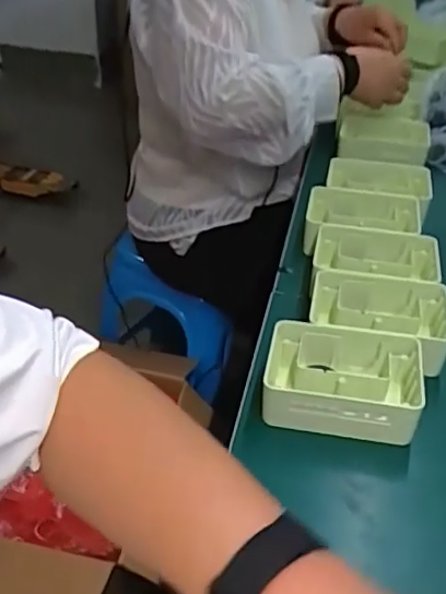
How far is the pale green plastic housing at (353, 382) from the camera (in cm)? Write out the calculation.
Edges: (264, 371), (425, 394)
Actual span ≈ 15.5 cm
Span in pixels = √((425 − 264)² + (394 − 371)²) = 163 px
Focal length ≈ 630 px
Distance = focal length × actual span / span in pixels = 630 × 15.5 / 163 = 59.9 cm
